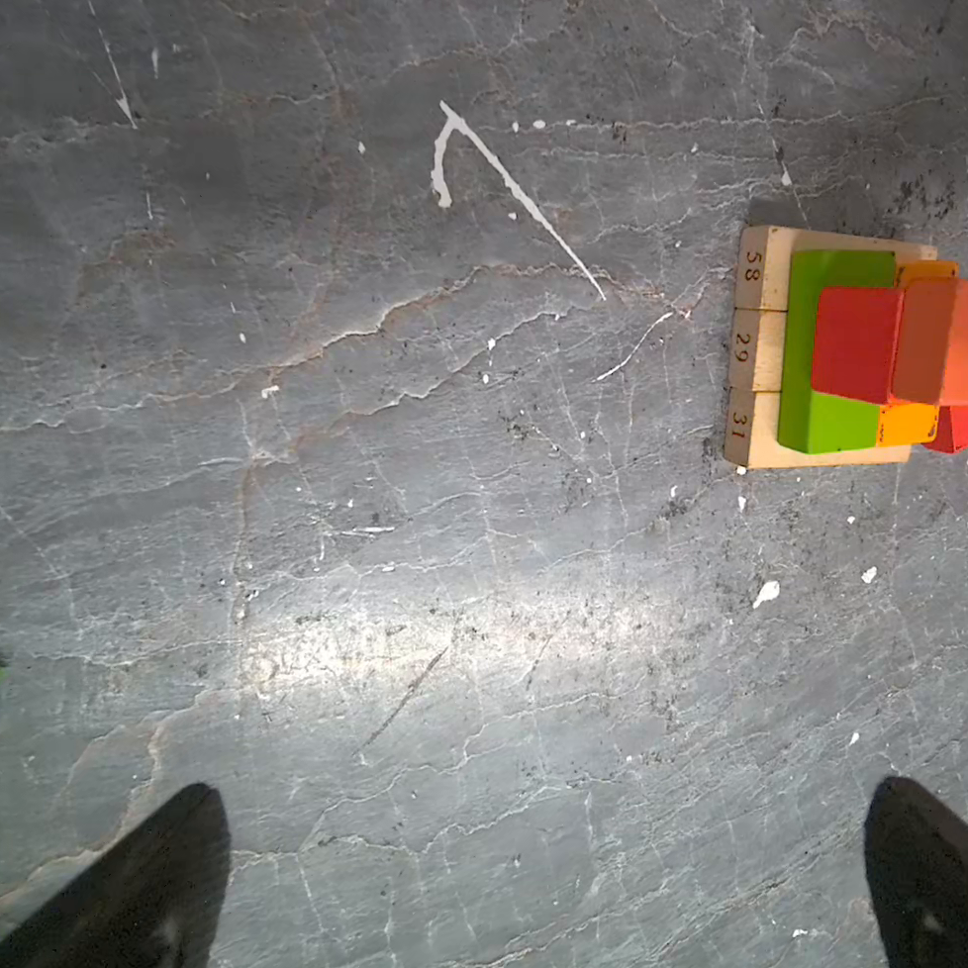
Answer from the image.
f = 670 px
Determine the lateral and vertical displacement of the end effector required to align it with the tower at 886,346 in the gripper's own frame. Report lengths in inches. Shift 4 inches to the right and 1 inch up.
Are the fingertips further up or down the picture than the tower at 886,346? The fingertips are further down in the picture.
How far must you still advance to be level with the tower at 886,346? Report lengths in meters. Estimated 0.11 meters.
